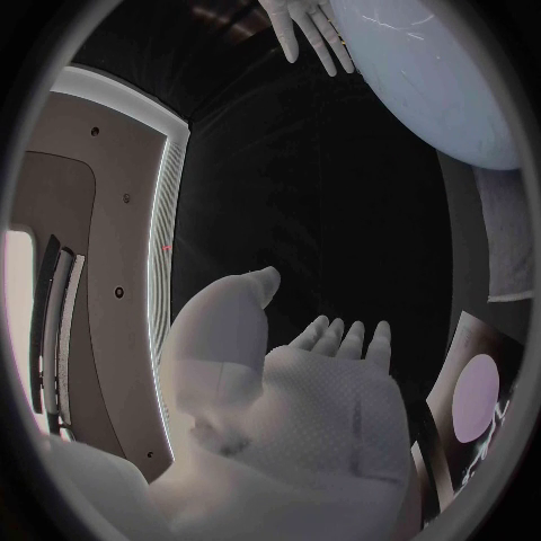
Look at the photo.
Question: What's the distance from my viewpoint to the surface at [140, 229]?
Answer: Around 940 millimetres.

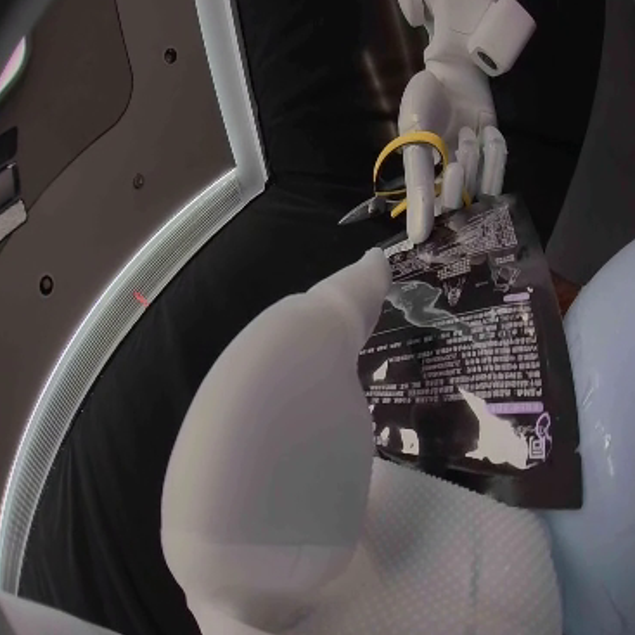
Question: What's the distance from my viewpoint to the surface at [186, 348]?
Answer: Around 902 millimetres.

